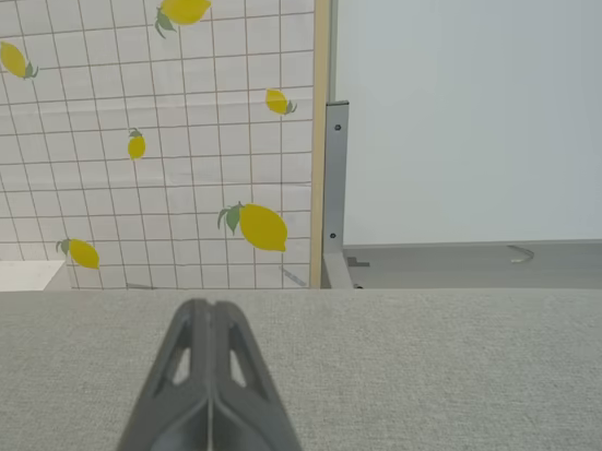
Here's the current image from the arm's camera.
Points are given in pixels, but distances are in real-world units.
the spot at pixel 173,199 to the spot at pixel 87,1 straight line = 331 mm
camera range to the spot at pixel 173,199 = 913 mm
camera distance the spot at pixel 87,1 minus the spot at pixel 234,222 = -152 mm
